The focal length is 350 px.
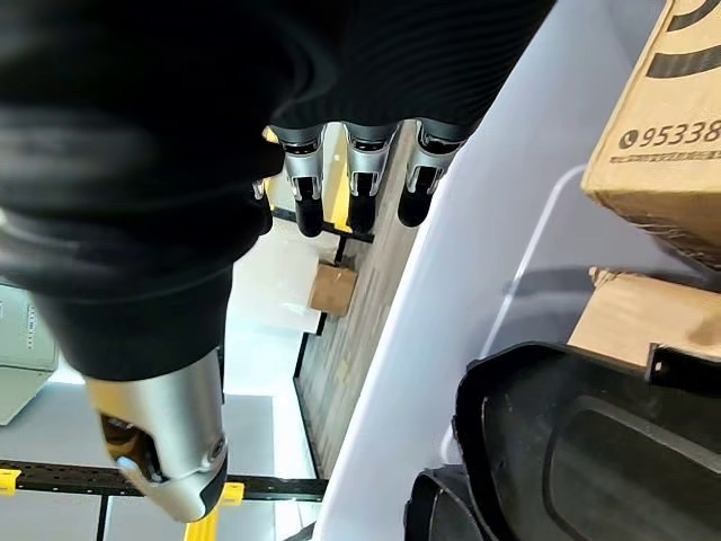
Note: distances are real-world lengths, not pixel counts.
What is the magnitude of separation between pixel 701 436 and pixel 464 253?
0.531 ft

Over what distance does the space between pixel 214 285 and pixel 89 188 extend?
0.023 metres

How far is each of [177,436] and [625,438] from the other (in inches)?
8.13

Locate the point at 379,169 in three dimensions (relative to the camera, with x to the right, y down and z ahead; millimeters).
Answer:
(15, -50, 149)

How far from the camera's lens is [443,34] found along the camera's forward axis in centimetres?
6.2

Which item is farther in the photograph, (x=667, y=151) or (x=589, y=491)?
(x=589, y=491)

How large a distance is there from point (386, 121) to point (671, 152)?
13.9cm

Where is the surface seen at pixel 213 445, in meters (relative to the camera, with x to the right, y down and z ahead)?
(-0.029, 0.035, 0.080)

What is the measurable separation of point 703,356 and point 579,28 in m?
0.203

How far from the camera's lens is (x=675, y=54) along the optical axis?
0.487ft

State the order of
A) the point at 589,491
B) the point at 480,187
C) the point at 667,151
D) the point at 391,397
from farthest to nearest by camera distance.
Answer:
1. the point at 391,397
2. the point at 480,187
3. the point at 589,491
4. the point at 667,151

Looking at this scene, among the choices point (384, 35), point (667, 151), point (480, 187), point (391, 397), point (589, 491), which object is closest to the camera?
point (384, 35)

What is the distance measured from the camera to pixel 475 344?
0.295 metres

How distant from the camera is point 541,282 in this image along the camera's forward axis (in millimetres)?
268

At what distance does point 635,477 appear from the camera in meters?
0.169

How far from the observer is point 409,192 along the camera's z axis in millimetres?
149

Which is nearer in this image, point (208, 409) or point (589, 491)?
point (208, 409)

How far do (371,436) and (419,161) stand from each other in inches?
10.06

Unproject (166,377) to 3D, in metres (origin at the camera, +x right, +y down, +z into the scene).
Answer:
(-0.032, 0.016, 0.064)

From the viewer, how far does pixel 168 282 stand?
0.052 m

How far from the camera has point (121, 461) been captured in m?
0.073

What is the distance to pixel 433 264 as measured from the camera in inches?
10.65

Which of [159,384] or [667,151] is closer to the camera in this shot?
[159,384]
